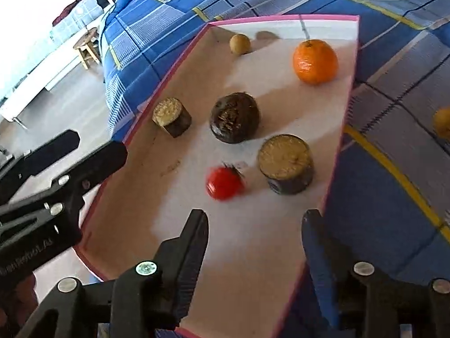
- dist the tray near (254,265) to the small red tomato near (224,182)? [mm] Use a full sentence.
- The actual distance between the tray near (254,265) and the small red tomato near (224,182) is close to 62 millimeters.
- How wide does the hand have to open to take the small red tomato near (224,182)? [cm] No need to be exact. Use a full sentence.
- A gripper closing on the small red tomato near (224,182) needs an opening of about 3 centimeters.
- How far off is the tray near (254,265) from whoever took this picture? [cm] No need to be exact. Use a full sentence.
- From where the picture was taken, the tray near (254,265) is about 17 centimeters away.
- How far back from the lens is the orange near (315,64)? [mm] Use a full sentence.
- The estimated depth of the orange near (315,64) from the camera is 222 millimeters.
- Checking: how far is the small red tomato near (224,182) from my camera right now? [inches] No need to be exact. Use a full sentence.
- The distance between the lens and the small red tomato near (224,182) is 8 inches.
